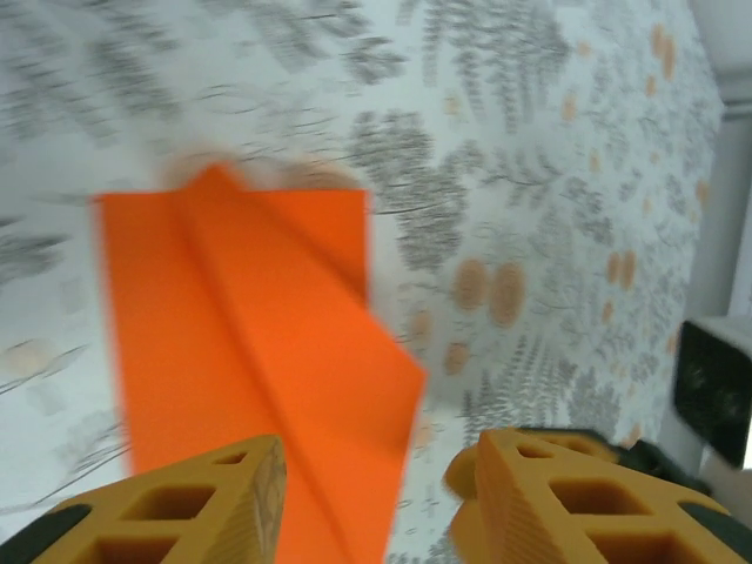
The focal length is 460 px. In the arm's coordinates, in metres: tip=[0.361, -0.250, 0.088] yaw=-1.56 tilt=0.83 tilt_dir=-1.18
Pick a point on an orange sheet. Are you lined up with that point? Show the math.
Orange sheet: pixel (247, 331)
Spot straight below the gripper: (210, 368)
Offset right in the picture ≈ 0.010 m
Offset up in the picture ≈ 0.011 m
Picture right, in the arm's axes = (cos(yaw), sin(yaw)) = (cos(-1.56), sin(-1.56)) = (0.011, -1.000)
Picture up, in the arm's axes = (-sin(yaw), cos(yaw)) = (1.000, 0.011)
Move = offset right × picture right + offset up × picture up = 0.010 × (0.011, -1.000) + 0.011 × (1.000, 0.011) = (0.011, -0.010) m
Target = tip + move = (0.361, -0.250) + (0.011, -0.010) = (0.372, -0.260) m
Length of the move = √(0.011² + (-0.010)²) = 0.015 m
Lined up (within 0.02 m)? 0.015 < 0.02, so yes
